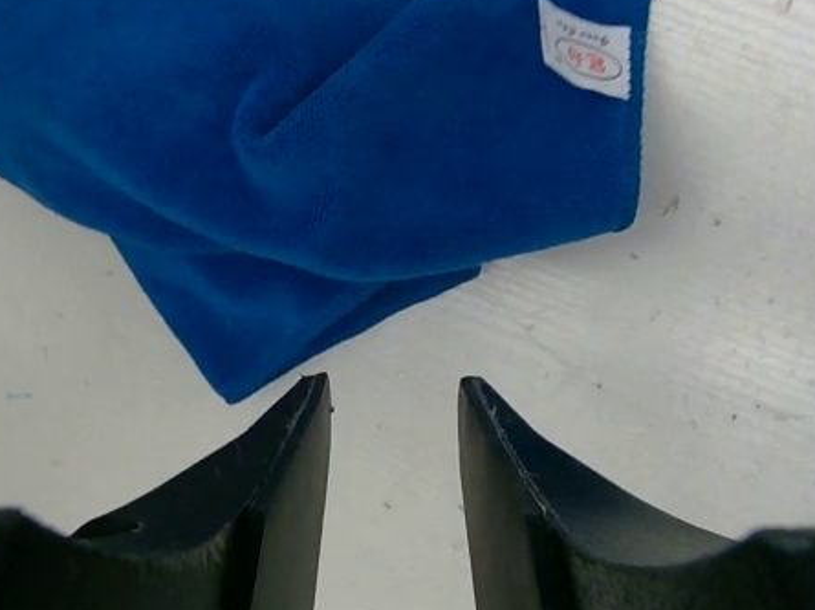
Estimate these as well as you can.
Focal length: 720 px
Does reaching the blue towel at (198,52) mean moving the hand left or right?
Left
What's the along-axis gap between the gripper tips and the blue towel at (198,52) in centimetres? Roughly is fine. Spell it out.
Twelve centimetres
